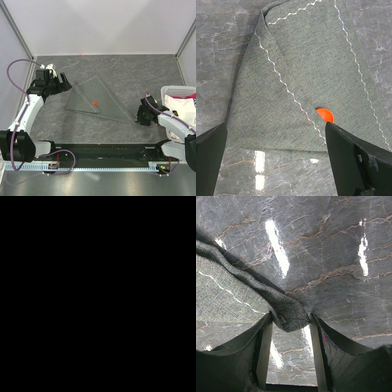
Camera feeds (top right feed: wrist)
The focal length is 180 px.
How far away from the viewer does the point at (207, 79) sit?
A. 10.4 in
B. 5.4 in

A

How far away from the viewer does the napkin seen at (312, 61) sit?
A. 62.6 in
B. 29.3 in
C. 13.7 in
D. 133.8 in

C

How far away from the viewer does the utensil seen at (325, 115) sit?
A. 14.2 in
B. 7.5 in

A

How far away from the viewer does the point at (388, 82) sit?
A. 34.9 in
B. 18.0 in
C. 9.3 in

B

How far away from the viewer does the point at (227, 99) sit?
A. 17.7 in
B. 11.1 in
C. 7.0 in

B

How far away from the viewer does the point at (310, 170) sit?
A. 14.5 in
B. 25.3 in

A

